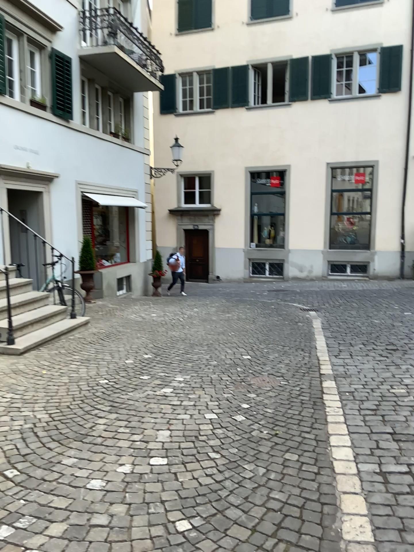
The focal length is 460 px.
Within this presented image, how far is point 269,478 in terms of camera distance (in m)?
2.76

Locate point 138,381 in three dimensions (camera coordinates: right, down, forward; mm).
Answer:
(-700, 1075, 4586)

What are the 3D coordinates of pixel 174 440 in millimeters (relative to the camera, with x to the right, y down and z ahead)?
(-237, 1180, 3264)

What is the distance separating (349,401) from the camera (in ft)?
13.3

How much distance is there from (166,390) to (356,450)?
187 centimetres

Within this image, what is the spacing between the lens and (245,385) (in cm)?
449

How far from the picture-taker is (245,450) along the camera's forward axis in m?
3.12

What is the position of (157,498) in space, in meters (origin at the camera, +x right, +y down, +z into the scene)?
(-0.28, 1.23, 2.52)

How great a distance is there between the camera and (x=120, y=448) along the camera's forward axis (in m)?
3.12

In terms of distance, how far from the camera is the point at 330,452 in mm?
3086

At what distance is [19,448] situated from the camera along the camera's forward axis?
10.2 ft

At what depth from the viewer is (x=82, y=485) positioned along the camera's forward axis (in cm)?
265

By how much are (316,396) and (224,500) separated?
1897mm

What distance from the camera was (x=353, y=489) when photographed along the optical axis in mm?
2631
